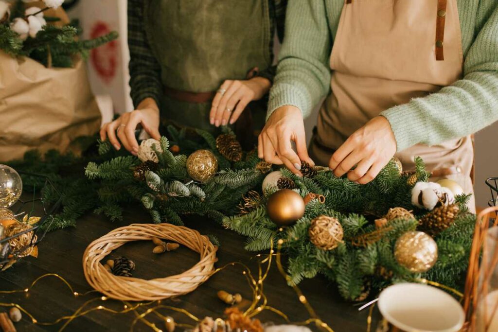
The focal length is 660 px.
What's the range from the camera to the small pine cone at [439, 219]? About 115.3 cm.
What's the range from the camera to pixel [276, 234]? About 124.8 cm.
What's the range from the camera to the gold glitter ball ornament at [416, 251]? About 107.6 cm.
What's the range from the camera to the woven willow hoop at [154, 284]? About 110.3 cm.
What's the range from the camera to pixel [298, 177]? About 132.2 cm.
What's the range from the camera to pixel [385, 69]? About 144.7 cm.
